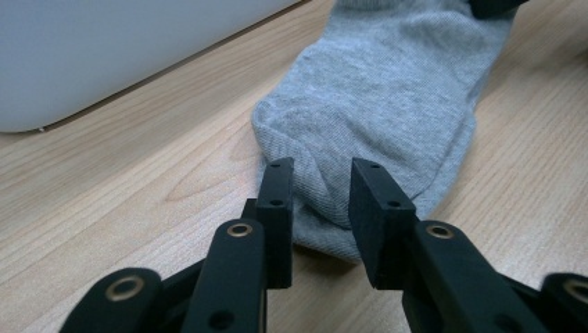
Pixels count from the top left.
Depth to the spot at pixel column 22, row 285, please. ~10.3 centimetres
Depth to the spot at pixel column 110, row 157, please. ~13.3 centimetres
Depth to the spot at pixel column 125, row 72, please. ~14.7 centimetres
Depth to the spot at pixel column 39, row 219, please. ~11.6 centimetres
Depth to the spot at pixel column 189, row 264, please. ~10.5 centimetres
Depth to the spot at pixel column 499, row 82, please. ~15.8 centimetres
